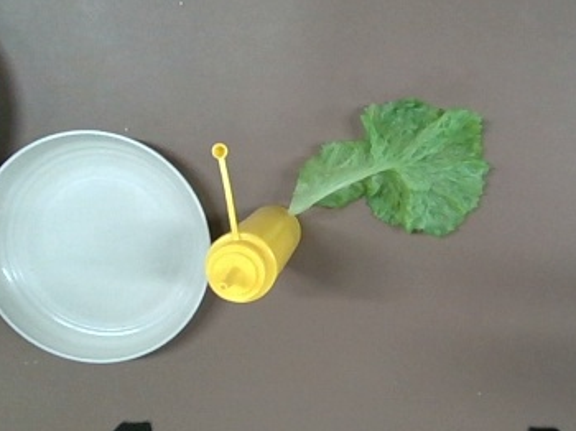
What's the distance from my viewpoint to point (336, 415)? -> The depth is 58.5 cm.
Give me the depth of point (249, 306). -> Close to 58.1 cm.
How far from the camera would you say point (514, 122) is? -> 52.5 cm or so.
